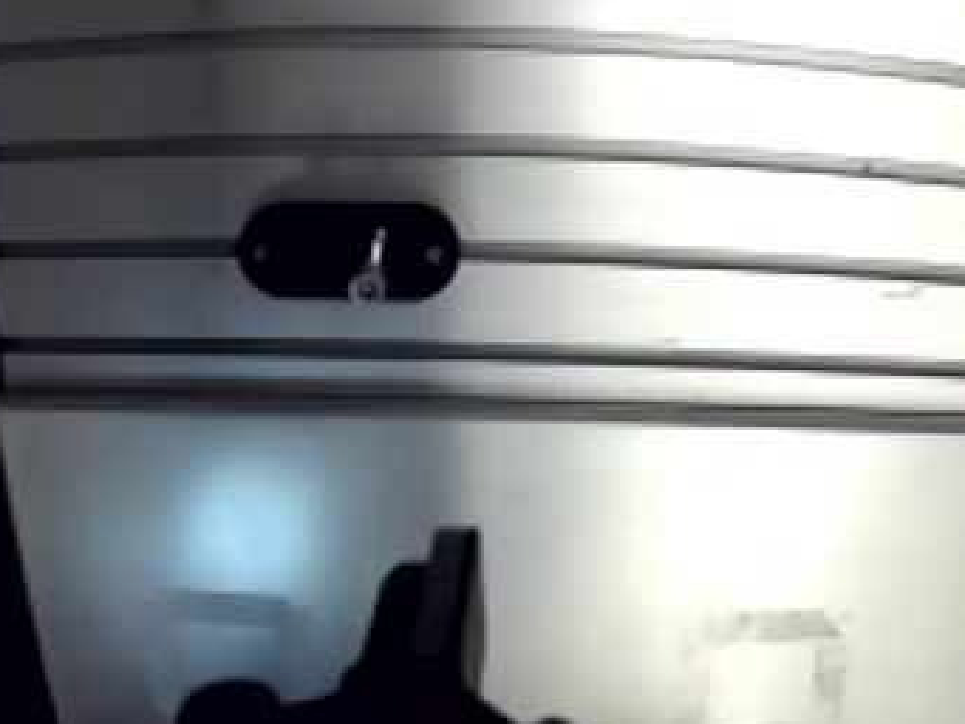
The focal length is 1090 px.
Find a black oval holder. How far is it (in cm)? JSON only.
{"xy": [346, 250], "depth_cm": 49.0}
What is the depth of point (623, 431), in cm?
53.3
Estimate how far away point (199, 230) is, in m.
0.496
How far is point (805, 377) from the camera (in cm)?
53.5
